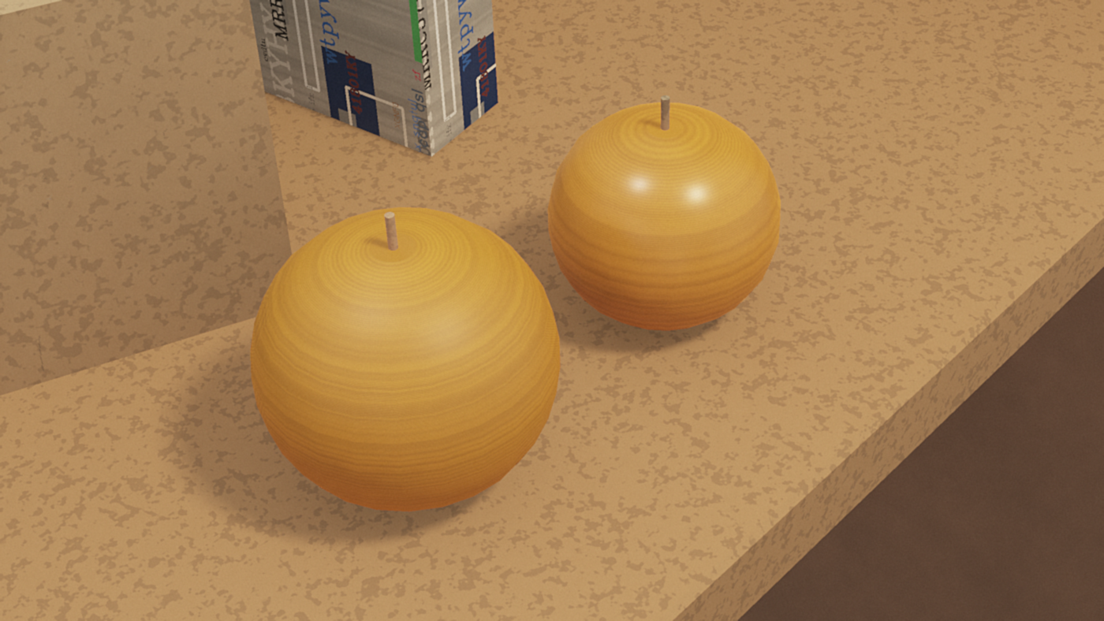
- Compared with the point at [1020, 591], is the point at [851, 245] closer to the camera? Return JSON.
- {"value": true}
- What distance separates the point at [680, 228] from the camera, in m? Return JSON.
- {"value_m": 0.474}
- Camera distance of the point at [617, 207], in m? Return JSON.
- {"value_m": 0.477}
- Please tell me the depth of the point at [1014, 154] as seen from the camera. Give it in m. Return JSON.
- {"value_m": 0.579}
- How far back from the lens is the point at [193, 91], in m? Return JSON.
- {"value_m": 0.471}
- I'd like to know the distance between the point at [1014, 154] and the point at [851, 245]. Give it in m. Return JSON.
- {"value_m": 0.077}
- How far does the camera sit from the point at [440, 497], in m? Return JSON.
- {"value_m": 0.436}
